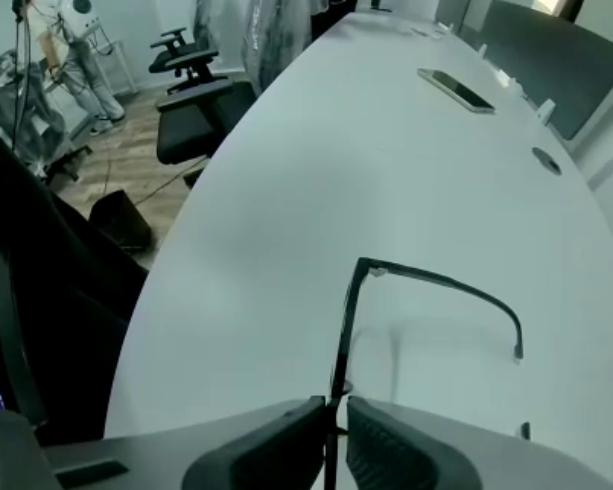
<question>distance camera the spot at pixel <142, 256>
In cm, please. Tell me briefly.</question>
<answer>The spot at pixel <142, 256> is at a depth of 107.4 cm.</answer>
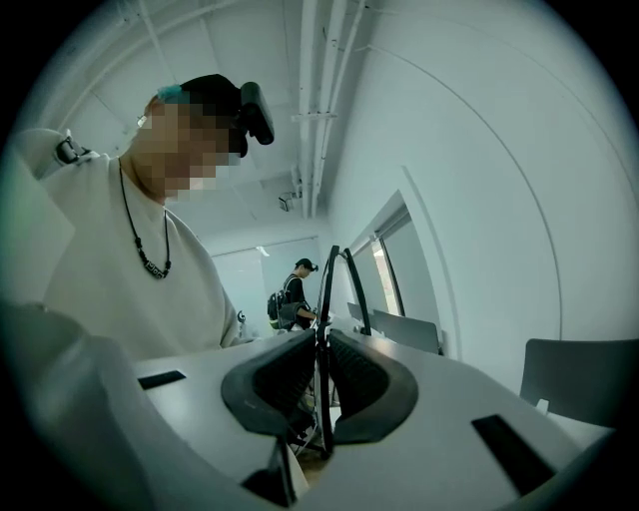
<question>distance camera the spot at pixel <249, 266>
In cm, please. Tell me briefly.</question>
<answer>The spot at pixel <249, 266> is at a depth of 249.1 cm.</answer>
